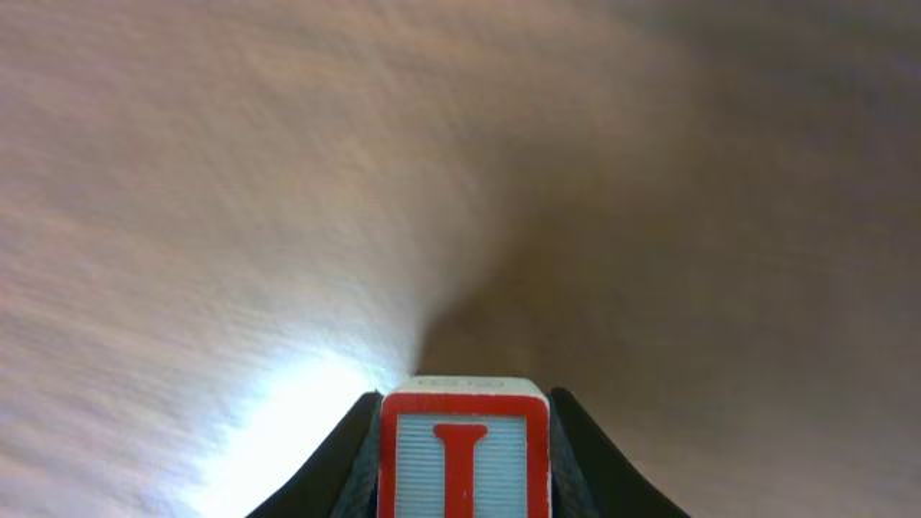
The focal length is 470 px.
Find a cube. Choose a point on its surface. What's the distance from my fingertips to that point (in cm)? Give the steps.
Where the fingertips would meet: pixel (455, 428), depth ≈ 9.5 cm
Cube: pixel (465, 425), depth ≈ 8.0 cm
Ahead = object depth - fingertip depth = 8.0 - 9.5 = -1.5 cm
Right of the fingertips ≈ 0.2 cm
Down from the fingertips ≈ -0.6 cm
Straight-line distance = √(ahead² + right² + down²) = √((-1.5)² + 0.2² + (-0.6)²) = 1.6 cm
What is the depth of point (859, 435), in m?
0.11
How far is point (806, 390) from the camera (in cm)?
10.8
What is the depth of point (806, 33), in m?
0.11
